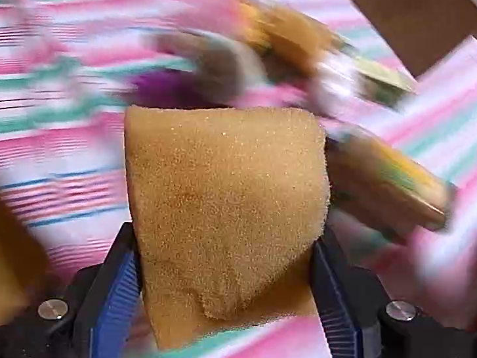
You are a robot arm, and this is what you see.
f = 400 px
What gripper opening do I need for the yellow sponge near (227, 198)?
approximately 53 millimeters
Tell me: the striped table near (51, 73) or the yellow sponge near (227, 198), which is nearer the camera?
the yellow sponge
